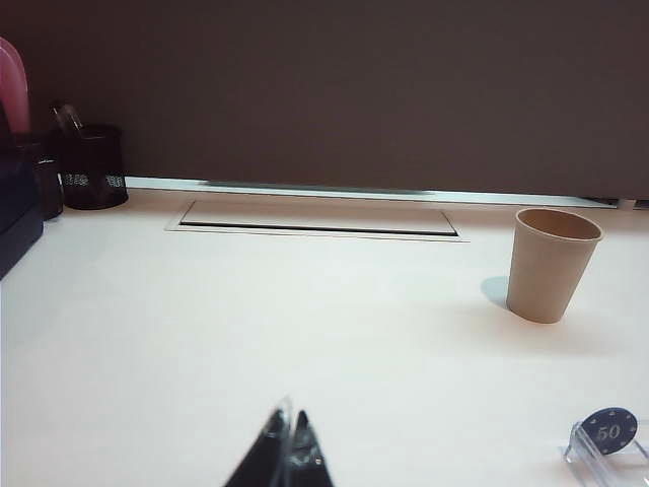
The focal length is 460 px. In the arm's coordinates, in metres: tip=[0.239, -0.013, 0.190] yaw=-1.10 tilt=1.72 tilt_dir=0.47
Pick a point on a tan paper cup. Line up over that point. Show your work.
Tan paper cup: at (555, 240)
Going straight down, the gripper lands: below the picture
Error right in the picture ≈ 0.200 m
Error up in the picture ≈ 0.296 m
Picture right, in the arm's axes = (cos(yaw), sin(yaw)) = (cos(-1.10), sin(-1.10)) = (0.454, -0.891)
Picture up, in the arm's axes = (-sin(yaw), cos(yaw)) = (0.891, 0.454)
Move = error right · picture right + error up · picture up = 0.200 · (0.454, -0.891) + 0.296 · (0.891, 0.454) = (0.355, -0.044) m
Target = tip + move = (0.239, -0.013) + (0.355, -0.044) = (0.594, -0.057) m
Distance to move = √(0.355² + (-0.044)²) = 0.358 m
Lined up before moving (within 0.02 m)? 0.358 ≥ 0.02, so no
